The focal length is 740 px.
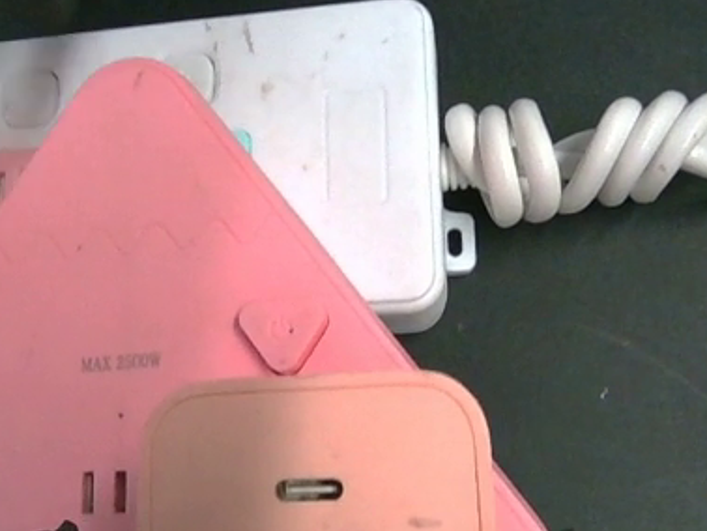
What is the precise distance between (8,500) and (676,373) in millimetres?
153

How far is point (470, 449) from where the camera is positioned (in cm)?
8.4

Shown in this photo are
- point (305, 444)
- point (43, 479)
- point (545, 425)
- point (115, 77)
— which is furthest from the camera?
point (545, 425)

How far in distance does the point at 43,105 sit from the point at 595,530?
17.1 cm

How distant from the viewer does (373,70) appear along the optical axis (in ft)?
0.576

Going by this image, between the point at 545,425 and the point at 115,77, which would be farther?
the point at 545,425

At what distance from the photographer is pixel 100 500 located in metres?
0.127

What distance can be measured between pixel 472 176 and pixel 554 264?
37 millimetres

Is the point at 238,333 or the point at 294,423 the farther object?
the point at 238,333

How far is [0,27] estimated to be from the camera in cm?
23.0

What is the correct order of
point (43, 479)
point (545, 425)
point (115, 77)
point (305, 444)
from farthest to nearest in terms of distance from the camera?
point (545, 425) > point (115, 77) > point (43, 479) > point (305, 444)

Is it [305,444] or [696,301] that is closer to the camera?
[305,444]

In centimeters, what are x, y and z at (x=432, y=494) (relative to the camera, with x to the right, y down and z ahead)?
(0.9, 2.6, 8.3)

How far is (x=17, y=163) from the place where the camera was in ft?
0.590

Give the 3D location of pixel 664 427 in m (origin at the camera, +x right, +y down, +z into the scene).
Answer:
(0.075, 0.039, 0.178)

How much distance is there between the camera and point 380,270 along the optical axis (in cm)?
16.2

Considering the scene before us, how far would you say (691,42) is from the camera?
205mm

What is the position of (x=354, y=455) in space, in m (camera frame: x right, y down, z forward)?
(0.000, 0.022, 0.085)

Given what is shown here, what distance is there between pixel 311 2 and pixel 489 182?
9.0 centimetres

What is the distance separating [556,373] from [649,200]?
0.153 ft

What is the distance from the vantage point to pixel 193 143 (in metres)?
0.144

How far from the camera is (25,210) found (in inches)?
5.70

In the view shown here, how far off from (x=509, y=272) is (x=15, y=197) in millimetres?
119
